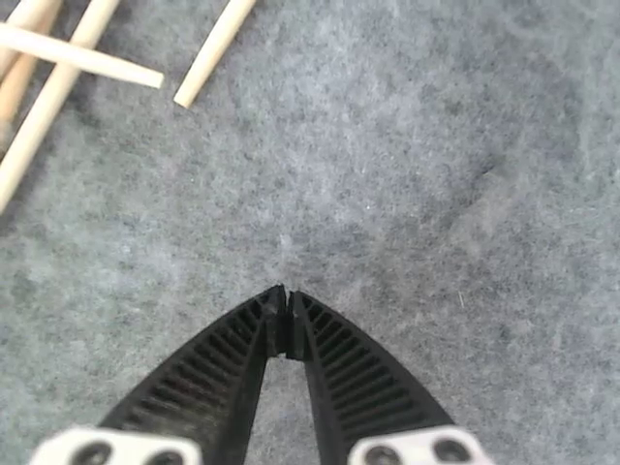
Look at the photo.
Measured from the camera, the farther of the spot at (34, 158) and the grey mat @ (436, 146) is the grey mat @ (436, 146).
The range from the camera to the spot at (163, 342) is 13 centimeters.
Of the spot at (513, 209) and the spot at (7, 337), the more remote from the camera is the spot at (513, 209).
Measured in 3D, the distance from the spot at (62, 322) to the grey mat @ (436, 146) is 13 centimeters.
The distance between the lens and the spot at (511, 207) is 15 centimeters.
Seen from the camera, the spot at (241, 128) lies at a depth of 13 centimeters.
